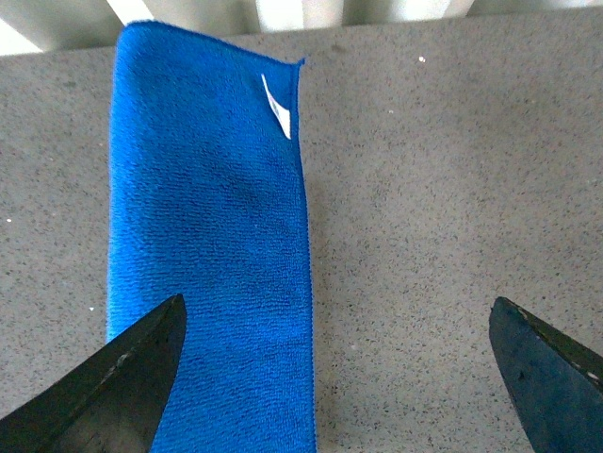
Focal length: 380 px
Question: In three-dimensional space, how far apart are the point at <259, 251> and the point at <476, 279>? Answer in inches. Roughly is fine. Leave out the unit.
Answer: 9

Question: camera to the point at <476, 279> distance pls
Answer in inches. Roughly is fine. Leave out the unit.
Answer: 13

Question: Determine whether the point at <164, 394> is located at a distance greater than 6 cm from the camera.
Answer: Yep

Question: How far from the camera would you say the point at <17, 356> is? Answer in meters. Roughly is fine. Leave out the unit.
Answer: 0.33

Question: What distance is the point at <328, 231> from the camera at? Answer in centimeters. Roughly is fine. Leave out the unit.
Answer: 34

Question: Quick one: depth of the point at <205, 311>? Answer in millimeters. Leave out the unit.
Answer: 188

